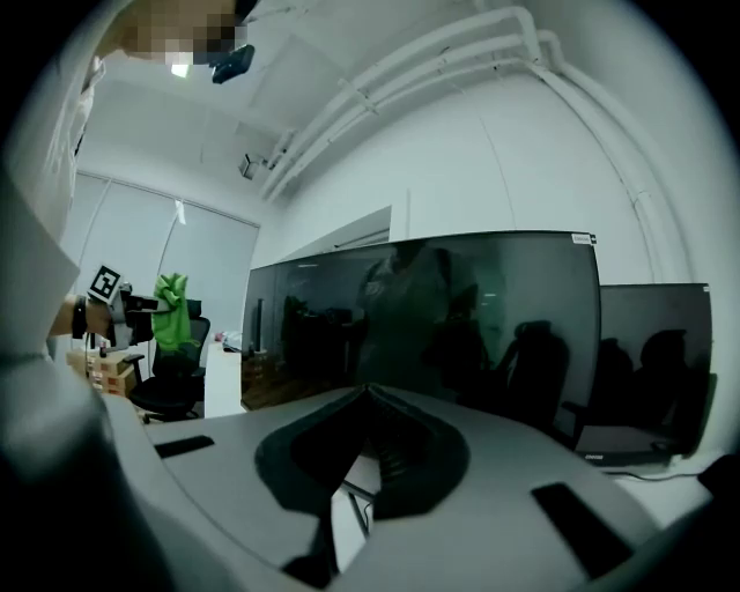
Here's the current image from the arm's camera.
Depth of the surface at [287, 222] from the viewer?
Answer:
Roughly 213.0 cm.
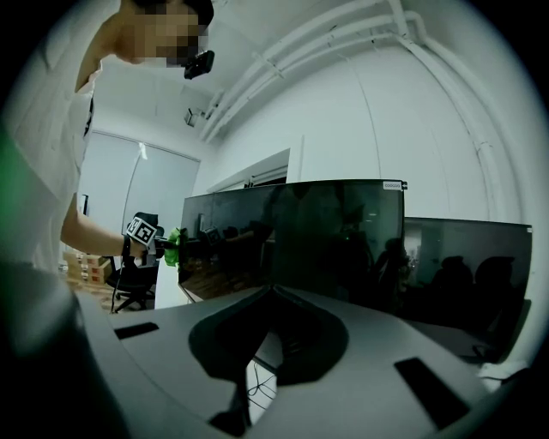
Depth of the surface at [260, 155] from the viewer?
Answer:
Roughly 116.9 cm.
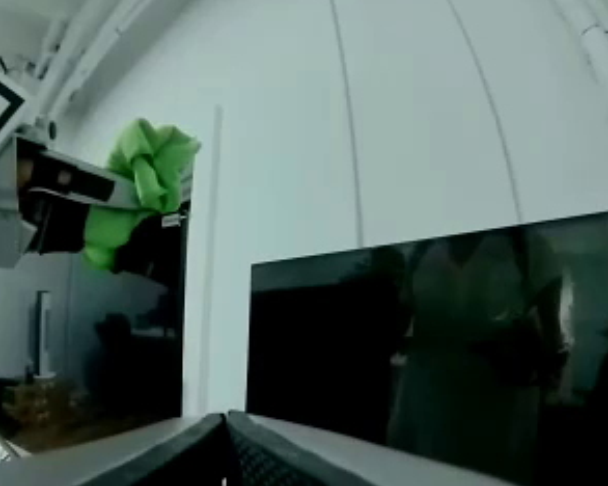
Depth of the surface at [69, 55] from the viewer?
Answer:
Roughly 152.6 cm.
